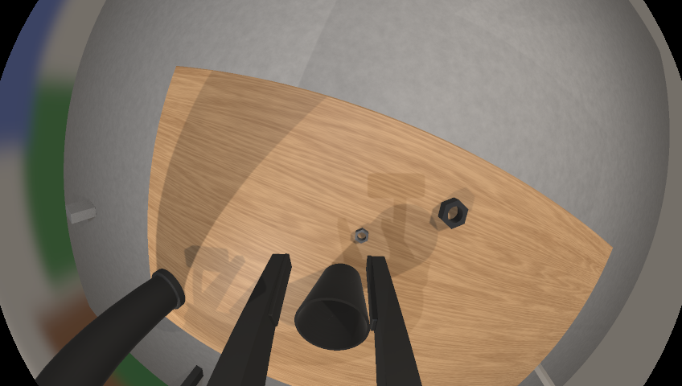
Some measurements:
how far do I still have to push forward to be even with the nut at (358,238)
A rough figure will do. That'd be 13 cm.
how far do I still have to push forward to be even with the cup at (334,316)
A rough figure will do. That'd be 6 cm.
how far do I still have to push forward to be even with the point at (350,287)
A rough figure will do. That'd be 6 cm.
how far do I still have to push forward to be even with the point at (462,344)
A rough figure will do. That'd be 5 cm.
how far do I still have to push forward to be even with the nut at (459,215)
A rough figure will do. That'd be 12 cm.
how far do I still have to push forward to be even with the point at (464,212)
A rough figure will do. That'd be 12 cm.
